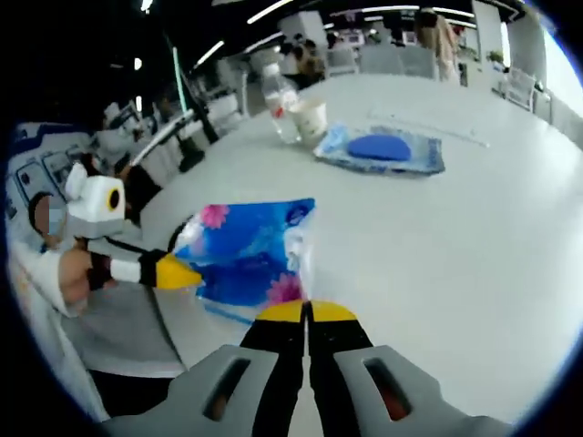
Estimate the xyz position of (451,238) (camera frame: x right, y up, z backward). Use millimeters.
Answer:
(166, -29, -168)

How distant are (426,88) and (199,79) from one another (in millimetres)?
5111

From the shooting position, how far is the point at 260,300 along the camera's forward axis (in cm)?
14.6

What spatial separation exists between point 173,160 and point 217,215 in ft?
6.138

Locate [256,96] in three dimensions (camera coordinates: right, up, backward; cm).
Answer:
(-115.0, 289.3, -411.7)

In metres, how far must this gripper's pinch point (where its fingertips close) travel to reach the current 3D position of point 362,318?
0.063

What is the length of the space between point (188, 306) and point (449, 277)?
31.2cm

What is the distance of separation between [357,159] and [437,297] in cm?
22.9

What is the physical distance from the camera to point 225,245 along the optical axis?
0.544ft

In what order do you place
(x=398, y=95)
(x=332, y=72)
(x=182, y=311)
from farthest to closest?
(x=332, y=72) > (x=398, y=95) > (x=182, y=311)

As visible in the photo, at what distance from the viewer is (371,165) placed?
27.0cm

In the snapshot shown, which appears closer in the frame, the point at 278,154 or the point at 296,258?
the point at 296,258

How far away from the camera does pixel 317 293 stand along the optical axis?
179 mm

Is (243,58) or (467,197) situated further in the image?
(243,58)

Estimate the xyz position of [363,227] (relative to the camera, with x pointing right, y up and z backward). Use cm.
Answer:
(7.0, -1.7, -21.6)

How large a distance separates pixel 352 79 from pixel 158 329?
109.0cm

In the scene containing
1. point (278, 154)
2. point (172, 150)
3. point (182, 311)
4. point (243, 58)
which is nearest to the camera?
point (182, 311)

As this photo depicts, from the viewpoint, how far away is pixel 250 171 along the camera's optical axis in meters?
0.374

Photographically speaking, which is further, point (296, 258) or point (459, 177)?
point (459, 177)

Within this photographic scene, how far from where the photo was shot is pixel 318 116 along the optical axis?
1.043 feet

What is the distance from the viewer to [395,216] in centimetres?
21.2

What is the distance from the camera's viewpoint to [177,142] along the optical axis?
147.7 cm

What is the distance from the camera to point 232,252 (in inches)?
6.31

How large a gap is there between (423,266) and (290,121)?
34.6 cm

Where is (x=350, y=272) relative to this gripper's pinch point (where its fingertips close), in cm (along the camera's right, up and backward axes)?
(3.7, -0.5, -5.7)

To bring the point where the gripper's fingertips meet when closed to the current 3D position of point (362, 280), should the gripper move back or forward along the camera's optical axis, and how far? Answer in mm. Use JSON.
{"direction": "forward", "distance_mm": 47}

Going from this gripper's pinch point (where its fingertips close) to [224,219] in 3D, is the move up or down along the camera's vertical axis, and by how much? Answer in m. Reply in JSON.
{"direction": "up", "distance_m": 0.048}
